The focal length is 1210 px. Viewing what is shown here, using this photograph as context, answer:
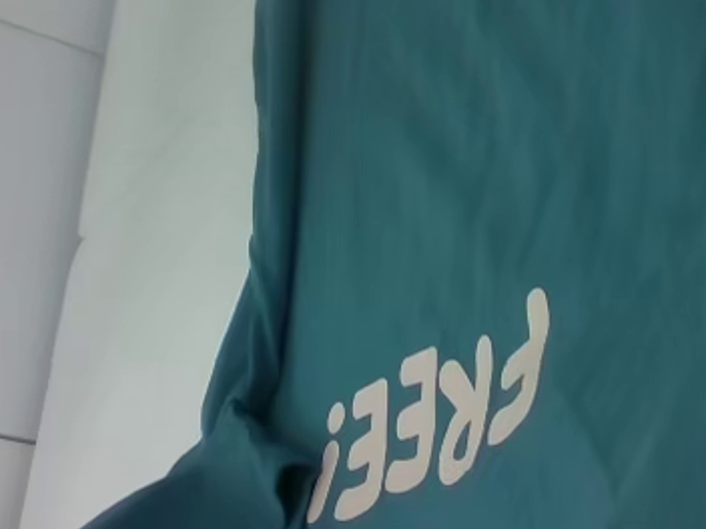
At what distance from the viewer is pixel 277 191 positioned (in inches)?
25.13

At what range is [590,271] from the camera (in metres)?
0.384

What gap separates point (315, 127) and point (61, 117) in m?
0.613

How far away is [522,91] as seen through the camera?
1.478 ft

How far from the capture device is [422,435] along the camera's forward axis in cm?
45.4

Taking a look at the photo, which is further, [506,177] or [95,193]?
[95,193]

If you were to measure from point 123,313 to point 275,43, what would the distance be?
0.970 ft

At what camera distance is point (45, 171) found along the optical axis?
45.62 inches

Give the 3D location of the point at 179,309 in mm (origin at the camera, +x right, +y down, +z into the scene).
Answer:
(-112, 29, 791)

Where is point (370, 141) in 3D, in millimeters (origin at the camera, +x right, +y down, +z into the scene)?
(8, -58, 565)

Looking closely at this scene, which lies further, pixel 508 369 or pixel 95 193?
pixel 95 193

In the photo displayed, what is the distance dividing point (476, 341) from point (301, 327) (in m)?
0.163

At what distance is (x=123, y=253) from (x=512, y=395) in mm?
600

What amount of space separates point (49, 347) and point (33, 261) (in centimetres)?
8.2

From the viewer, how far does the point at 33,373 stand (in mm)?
1091

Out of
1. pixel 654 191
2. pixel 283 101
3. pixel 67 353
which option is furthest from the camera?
pixel 67 353

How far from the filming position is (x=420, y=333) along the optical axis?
18.65 inches

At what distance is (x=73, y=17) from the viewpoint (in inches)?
48.42

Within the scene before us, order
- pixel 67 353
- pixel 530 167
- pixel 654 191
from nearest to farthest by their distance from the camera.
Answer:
pixel 654 191 → pixel 530 167 → pixel 67 353

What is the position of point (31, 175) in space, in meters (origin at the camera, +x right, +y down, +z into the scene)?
(-0.302, -0.084, 1.150)

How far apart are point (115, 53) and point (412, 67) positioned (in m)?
0.688

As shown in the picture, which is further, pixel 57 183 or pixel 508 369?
pixel 57 183

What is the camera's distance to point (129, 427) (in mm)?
823
